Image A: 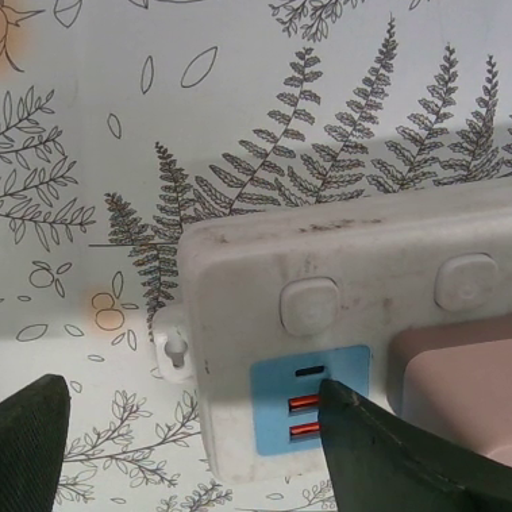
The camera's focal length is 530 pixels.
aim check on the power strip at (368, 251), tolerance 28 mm No.
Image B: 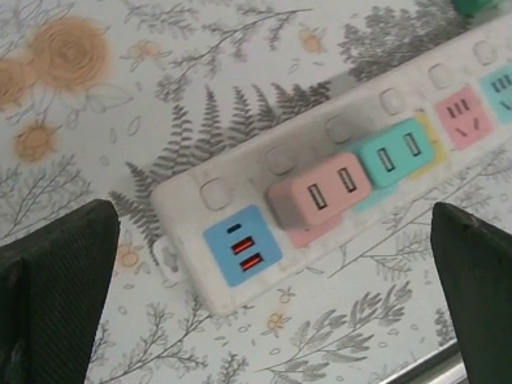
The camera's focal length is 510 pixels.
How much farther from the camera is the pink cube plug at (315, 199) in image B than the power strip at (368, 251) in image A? 112 mm.
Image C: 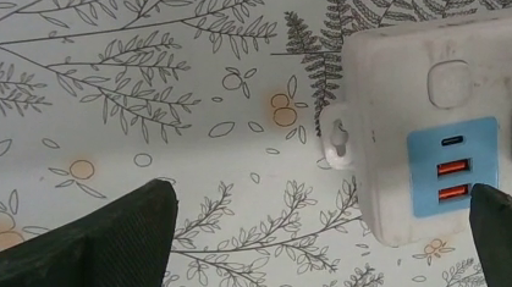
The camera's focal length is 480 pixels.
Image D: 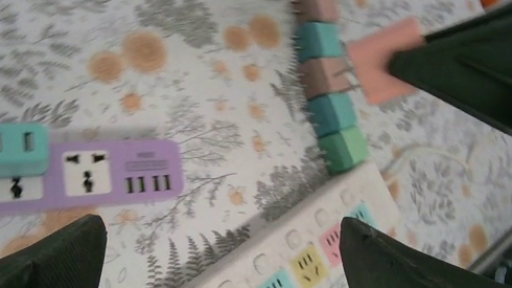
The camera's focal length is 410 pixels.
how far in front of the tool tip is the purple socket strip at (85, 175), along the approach Approx. 115 mm.
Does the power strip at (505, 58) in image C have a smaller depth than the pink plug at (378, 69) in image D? Yes.
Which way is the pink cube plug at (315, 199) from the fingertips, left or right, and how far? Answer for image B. Right: 20 mm.
